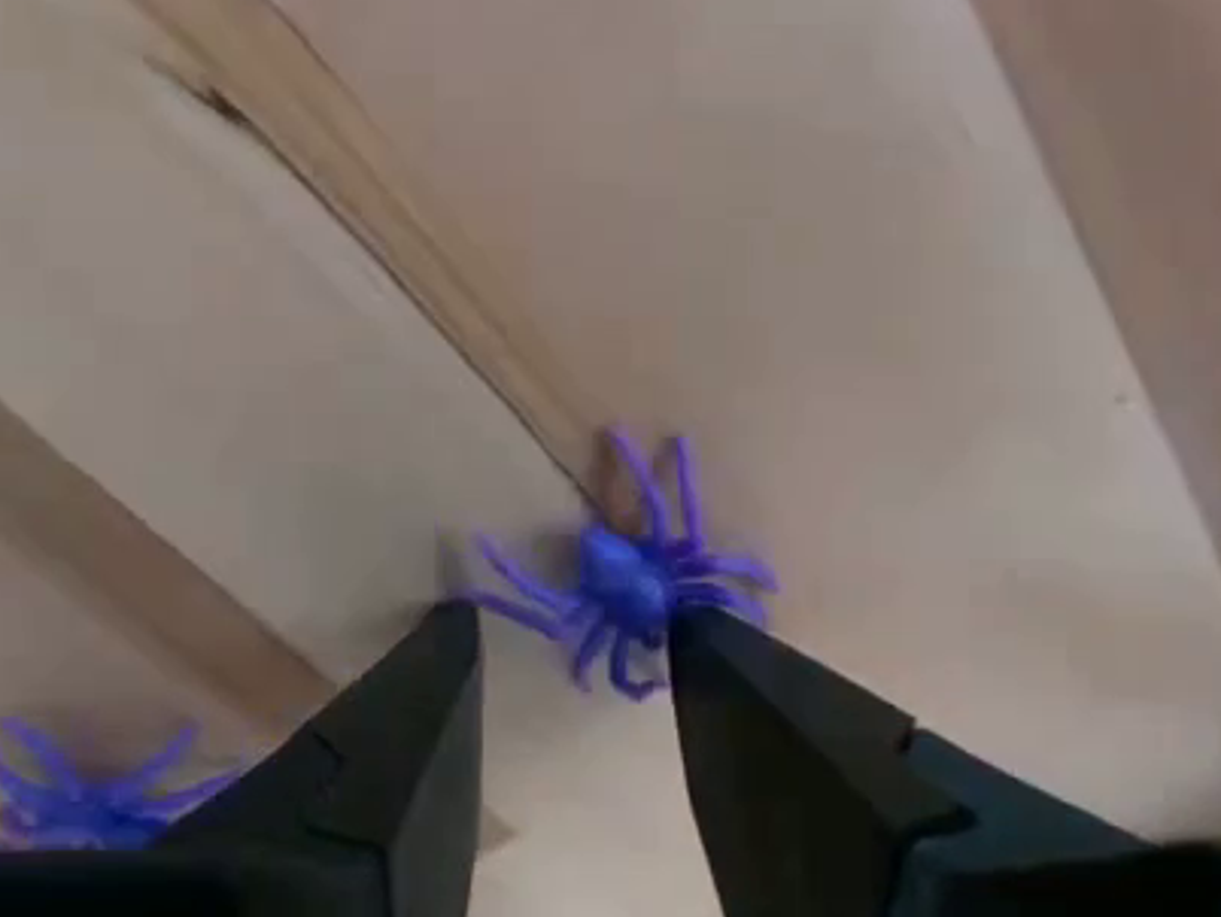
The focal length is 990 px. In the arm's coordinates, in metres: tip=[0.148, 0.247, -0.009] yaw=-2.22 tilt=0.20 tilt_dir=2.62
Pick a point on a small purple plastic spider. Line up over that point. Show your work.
Small purple plastic spider: pixel (648, 578)
Where the gripper would land: (591, 629)
Gap right in the picture ≈ 0.005 m
Gap up in the picture ≈ 0.008 m
Picture right, in the arm's axes = (cos(yaw), sin(yaw)) = (cos(-2.22), sin(-2.22)) = (-0.605, -0.797)
Picture up, in the arm's axes = (-sin(yaw), cos(yaw)) = (0.797, -0.605)
Move = gap right × picture right + gap up × picture up = 0.005 × (-0.605, -0.797) + 0.008 × (0.797, -0.605) = (0.003, -0.009) m
New position = tip + move = (0.148, 0.247) + (0.003, -0.009) = (0.151, 0.238) m
Length of the move = √(0.003² + (-0.009)²) = 0.009 m
Lined up before moving (within 0.02 m)? 0.009 < 0.02, so yes
